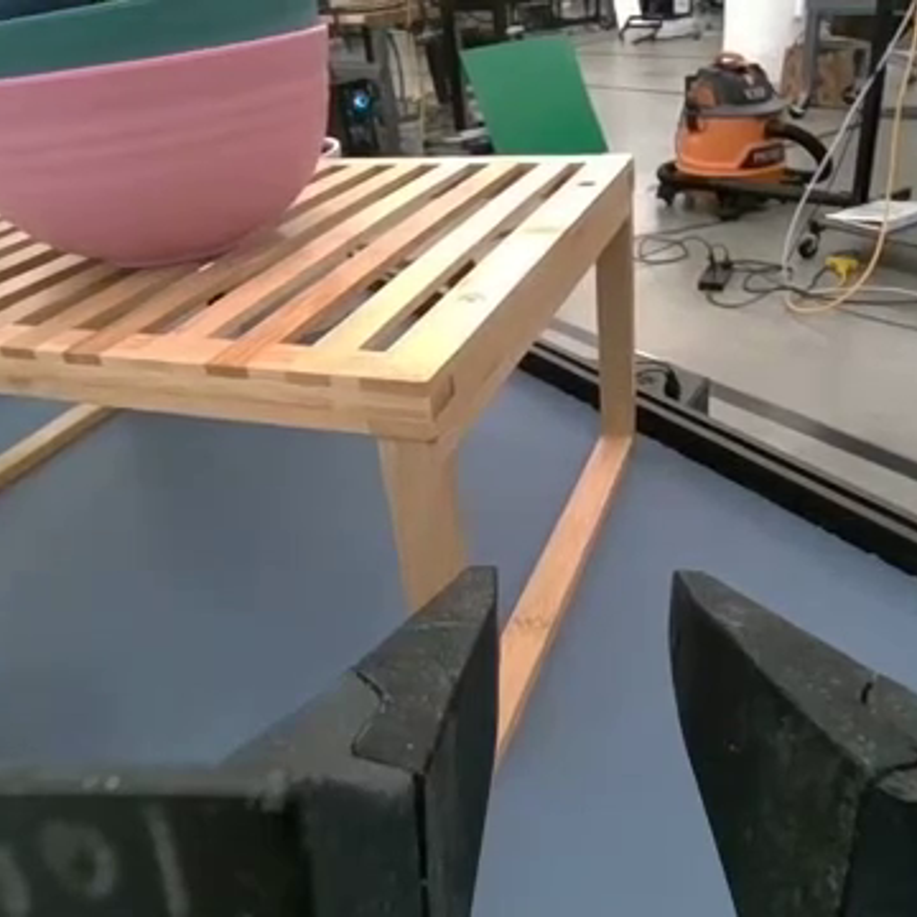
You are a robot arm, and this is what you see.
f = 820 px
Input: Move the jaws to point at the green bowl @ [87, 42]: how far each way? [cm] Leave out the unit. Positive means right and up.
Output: (-14.4, 8.9)
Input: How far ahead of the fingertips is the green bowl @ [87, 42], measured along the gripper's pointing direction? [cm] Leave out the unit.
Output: 19.0
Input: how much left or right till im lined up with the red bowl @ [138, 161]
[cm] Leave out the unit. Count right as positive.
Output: -13.5
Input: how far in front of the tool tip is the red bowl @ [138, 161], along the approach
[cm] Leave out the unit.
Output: 19.4
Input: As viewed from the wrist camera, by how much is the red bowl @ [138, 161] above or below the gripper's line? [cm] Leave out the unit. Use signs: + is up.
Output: 5.3
